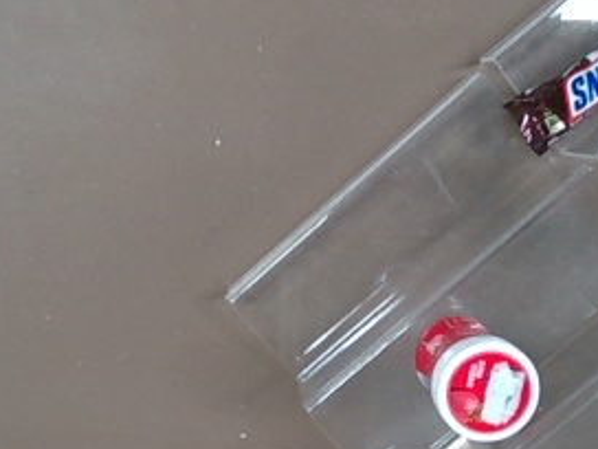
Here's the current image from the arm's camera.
Tell me how far it is between the surface at (480, 258) and the surface at (3, 395).
Answer:
around 34.5 cm
Report the depth value at the surface at (27, 241).
Answer:
around 59.4 cm
How far does the surface at (198, 401) lie from the point of view of this shot?
Answer:
around 60.2 cm
